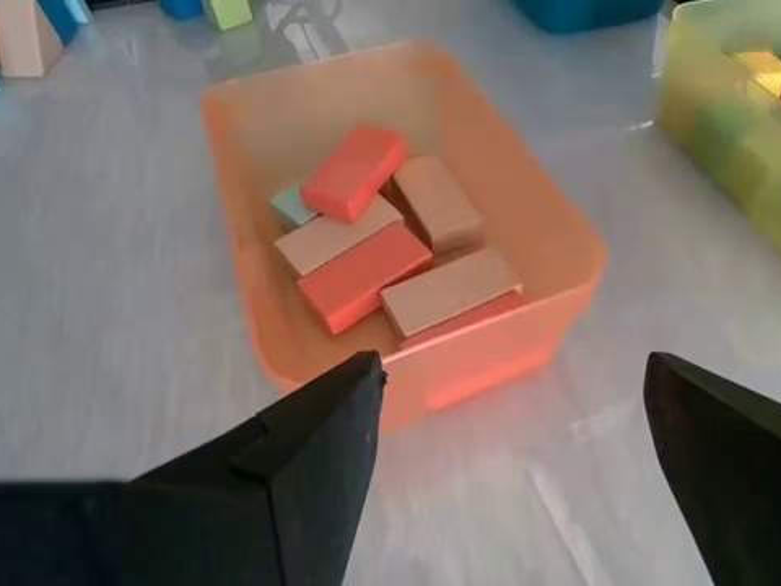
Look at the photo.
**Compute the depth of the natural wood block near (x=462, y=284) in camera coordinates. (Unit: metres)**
0.246 metres

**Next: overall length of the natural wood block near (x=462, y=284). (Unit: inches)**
2.4 inches

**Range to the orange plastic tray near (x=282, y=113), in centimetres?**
27.6 centimetres

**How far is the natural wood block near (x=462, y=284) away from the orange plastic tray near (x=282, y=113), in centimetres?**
13.3 centimetres

